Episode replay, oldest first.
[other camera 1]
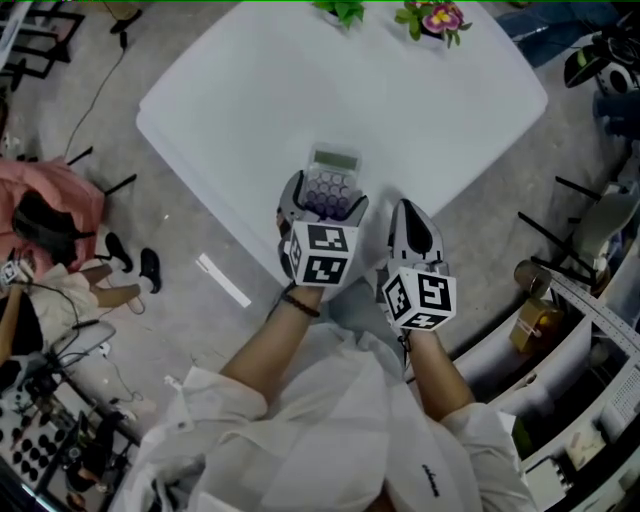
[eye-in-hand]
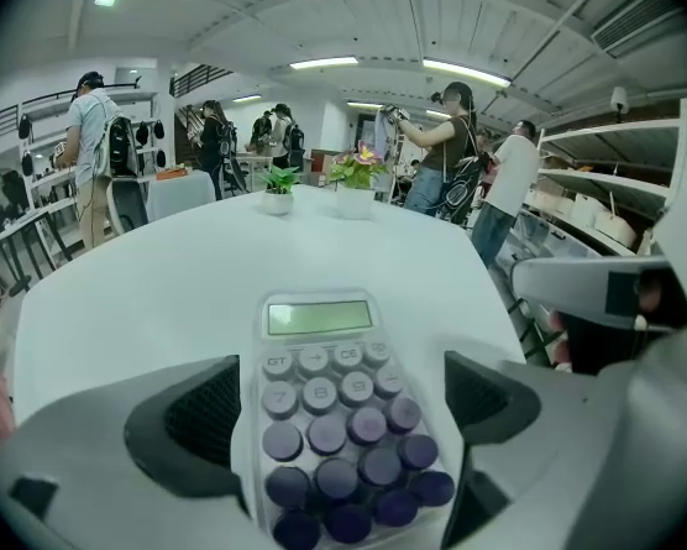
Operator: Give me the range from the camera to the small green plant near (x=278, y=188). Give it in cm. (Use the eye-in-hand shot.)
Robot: I'd say 30.9 cm.
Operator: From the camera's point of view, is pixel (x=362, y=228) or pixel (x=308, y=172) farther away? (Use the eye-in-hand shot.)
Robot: Pixel (x=308, y=172) lies farther out.
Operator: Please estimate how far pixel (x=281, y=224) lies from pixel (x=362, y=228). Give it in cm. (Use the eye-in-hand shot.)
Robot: Somewhere around 15.3 cm.
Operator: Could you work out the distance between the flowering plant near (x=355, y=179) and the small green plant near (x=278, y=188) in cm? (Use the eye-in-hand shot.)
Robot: Around 14.1 cm, point to point.
